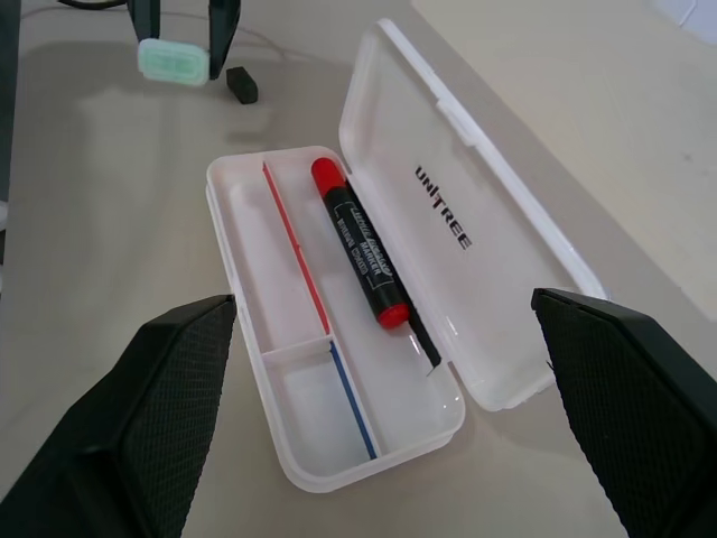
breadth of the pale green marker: 0.019 metres
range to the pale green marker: 0.225 metres
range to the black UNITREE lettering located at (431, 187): 0.222 metres
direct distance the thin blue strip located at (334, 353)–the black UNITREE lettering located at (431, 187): 0.097 metres
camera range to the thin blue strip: 0.224 metres
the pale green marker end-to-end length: 0.034 metres
